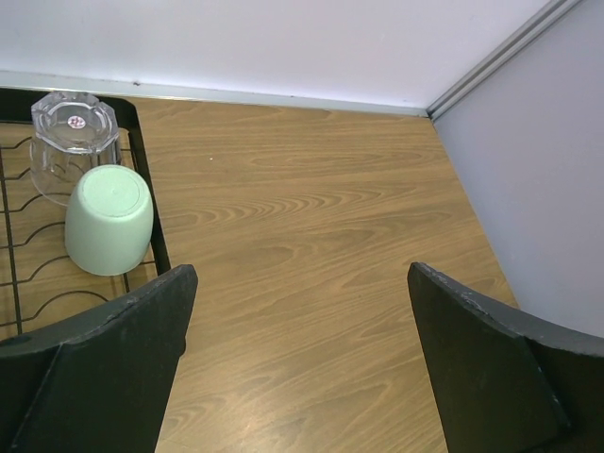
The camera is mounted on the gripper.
Input: Depth of the tumbler near (109, 219) from the viewer? If it isn't there, say "missing".
Output: about 11.4 inches
Input: Need to know how much deeper the point at (25, 270) is than the point at (103, 177).
Output: about 1.8 inches
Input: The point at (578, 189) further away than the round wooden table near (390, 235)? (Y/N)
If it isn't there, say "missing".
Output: missing
